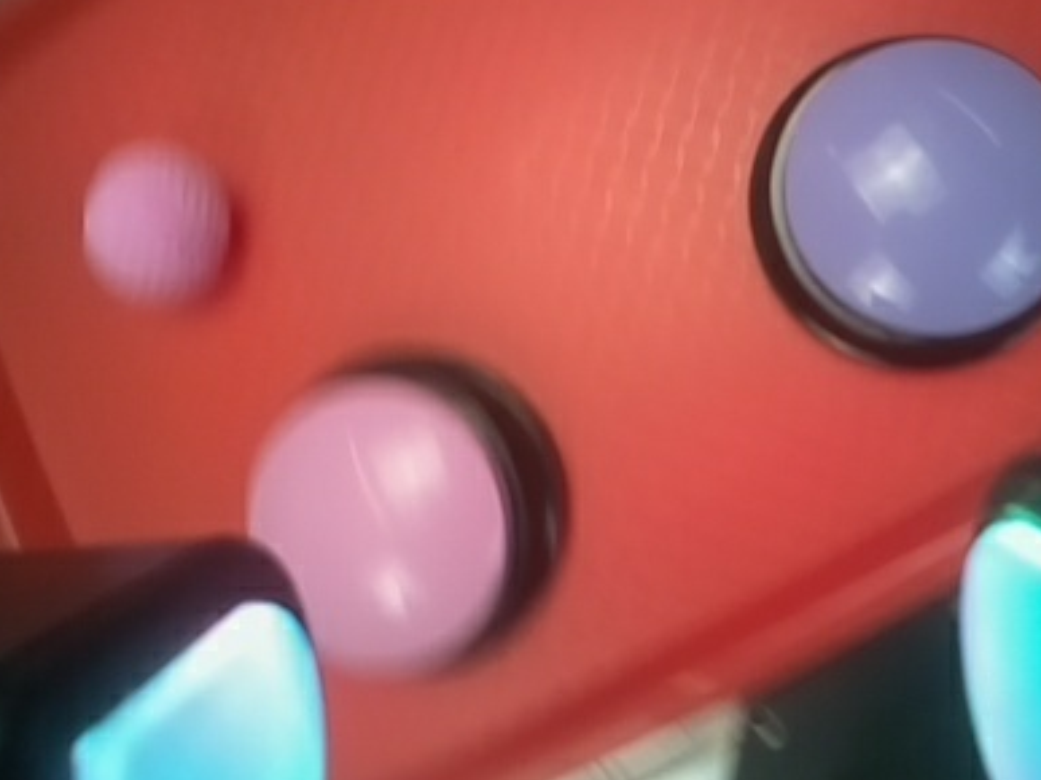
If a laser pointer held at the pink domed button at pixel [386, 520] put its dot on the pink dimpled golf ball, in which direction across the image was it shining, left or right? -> Left.
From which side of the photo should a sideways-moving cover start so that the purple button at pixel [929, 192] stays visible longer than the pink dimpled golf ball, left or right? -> Left.
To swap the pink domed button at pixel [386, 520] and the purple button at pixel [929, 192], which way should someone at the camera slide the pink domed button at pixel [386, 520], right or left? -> Right.
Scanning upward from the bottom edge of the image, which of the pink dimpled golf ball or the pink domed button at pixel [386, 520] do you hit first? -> The pink domed button.
